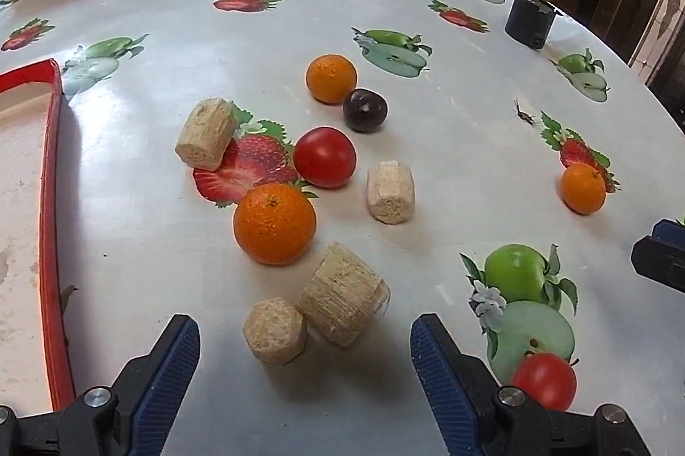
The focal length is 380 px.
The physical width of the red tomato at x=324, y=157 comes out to 3.2 centimeters.
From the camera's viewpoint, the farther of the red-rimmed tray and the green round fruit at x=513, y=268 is the green round fruit.
